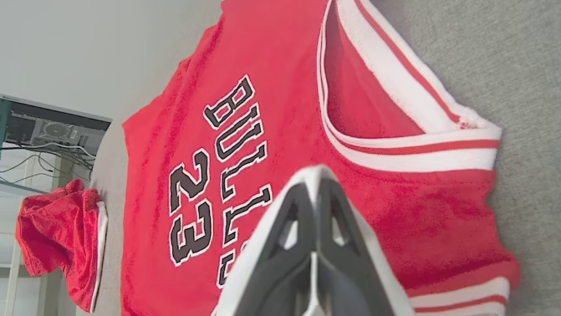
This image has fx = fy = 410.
Input: Under 0.2 m from the camera, the surface at (170, 296)? (yes/no)
Output: No
Input: State how much farther from the camera the surface at (500, 62) is than the surface at (553, 268).
Output: About 0.033 m
Input: Can you estimate how far the surface at (92, 300) is from the surface at (549, 14)?
Output: About 0.582 m
Input: What's the range from the camera to the surface at (547, 312)?
Output: About 0.144 m
Input: Now find how far the surface at (309, 12) is from the surface at (553, 268).
Output: About 0.201 m
Input: From this vantage point, how far off is the surface at (92, 300)?
Output: About 0.552 m
